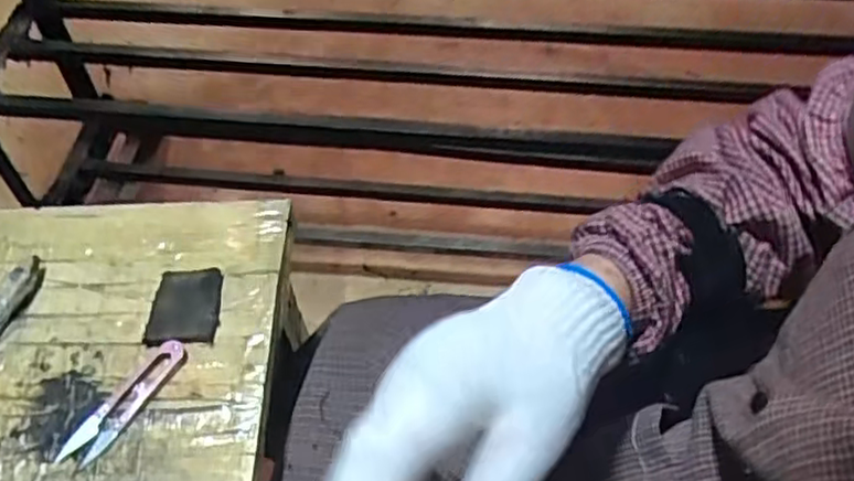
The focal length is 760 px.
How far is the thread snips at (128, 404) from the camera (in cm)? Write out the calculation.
Edges: (172, 340), (57, 463)
True size ~ 11.4 cm
Size in the image = sqrt((172 - 57)**2 + (463 - 340)**2) = 168 px
Distance = focal length * true size / size in the image = 760 * 11.4 / 168 = 51.6 cm
